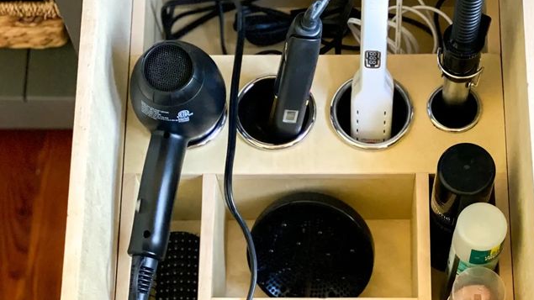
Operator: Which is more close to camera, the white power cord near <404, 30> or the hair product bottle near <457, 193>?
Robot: The hair product bottle
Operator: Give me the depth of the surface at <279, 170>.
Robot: 118 cm
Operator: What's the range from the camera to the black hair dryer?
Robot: 113 cm
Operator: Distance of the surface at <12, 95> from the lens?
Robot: 143 cm
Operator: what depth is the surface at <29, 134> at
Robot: 158 cm
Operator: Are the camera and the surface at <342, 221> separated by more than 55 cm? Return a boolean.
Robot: True
